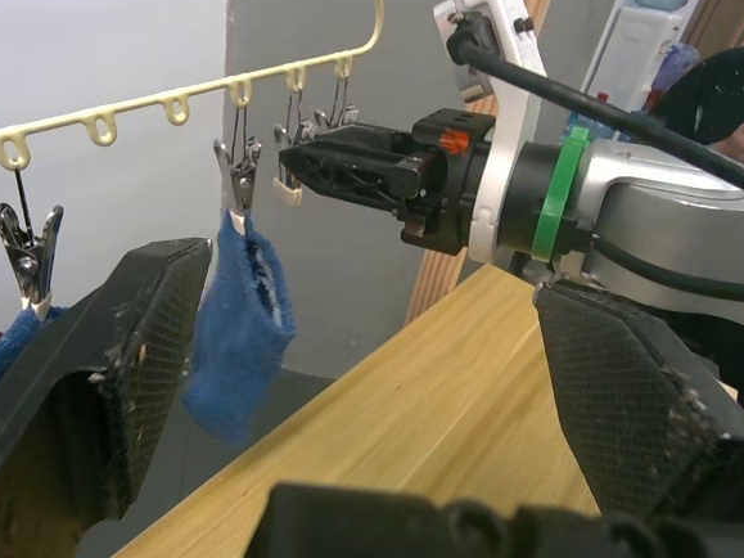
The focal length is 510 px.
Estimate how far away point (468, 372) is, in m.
0.46
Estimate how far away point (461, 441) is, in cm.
39.6
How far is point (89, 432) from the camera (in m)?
0.06
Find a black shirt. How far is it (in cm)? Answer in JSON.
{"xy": [721, 85], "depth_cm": 86.7}
